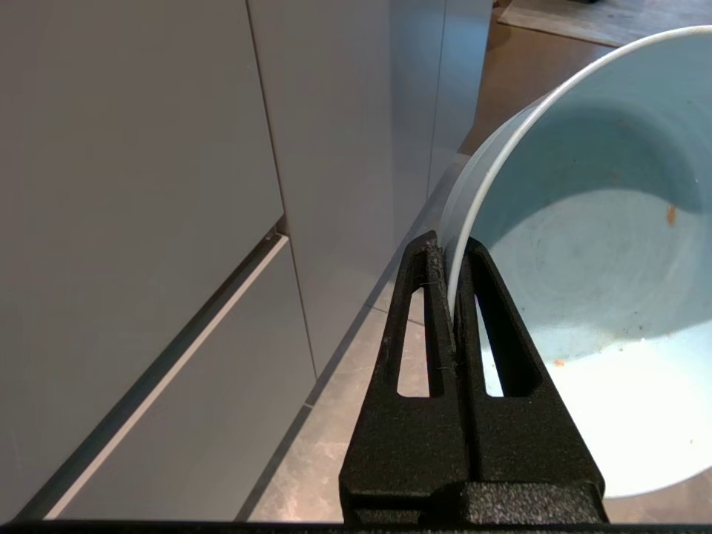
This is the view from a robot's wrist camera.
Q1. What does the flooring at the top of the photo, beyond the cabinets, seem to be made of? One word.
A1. Wood

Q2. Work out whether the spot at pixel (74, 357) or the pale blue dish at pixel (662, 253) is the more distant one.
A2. the spot at pixel (74, 357)

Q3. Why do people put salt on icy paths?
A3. Salt lowers the freezing point of water, which helps the ice melt.

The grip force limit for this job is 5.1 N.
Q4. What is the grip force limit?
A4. The grip force limit is 5.1 N.

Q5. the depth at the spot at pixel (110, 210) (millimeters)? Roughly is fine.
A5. approx. 313 mm

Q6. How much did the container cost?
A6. I can't tell its price from a photo.

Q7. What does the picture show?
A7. A black gripper holds a pale blue, round container by its rim beside grey cabinets, above a tiled floor.

